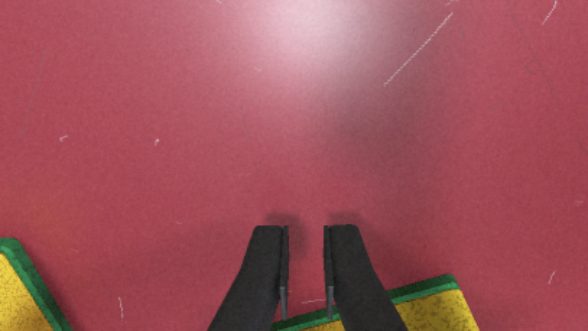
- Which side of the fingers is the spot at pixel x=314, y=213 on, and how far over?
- right: 0.003 m
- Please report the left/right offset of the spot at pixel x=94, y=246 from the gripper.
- left: 0.075 m
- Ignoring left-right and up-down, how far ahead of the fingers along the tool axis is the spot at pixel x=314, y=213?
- 0.012 m
